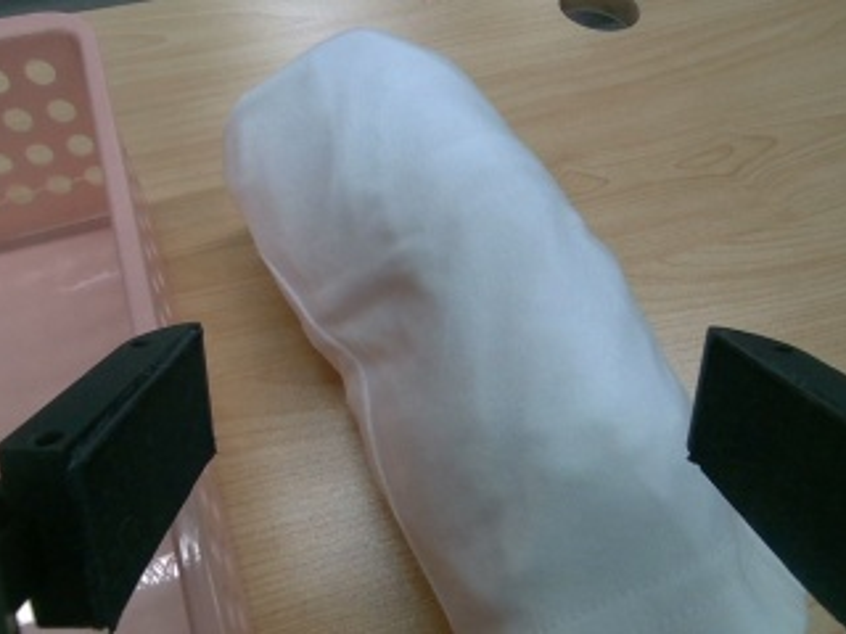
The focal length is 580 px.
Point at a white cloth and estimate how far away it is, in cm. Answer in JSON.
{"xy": [450, 278], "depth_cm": 14.2}
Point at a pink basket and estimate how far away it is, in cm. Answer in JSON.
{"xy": [3, 281], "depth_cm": 23.2}
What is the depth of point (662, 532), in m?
0.109
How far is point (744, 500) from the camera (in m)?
0.083
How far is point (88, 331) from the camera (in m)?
0.221
